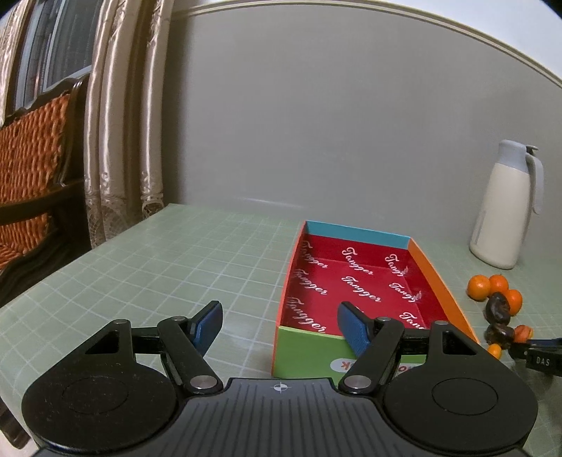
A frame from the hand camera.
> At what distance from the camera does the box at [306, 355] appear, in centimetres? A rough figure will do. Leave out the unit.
17
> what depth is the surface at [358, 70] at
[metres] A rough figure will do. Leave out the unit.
0.46
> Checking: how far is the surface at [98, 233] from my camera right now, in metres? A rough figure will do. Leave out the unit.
0.54
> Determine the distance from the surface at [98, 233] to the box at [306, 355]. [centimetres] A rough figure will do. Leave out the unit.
61
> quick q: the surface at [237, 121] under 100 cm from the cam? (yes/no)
Yes.
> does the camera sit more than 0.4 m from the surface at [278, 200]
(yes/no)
Yes.
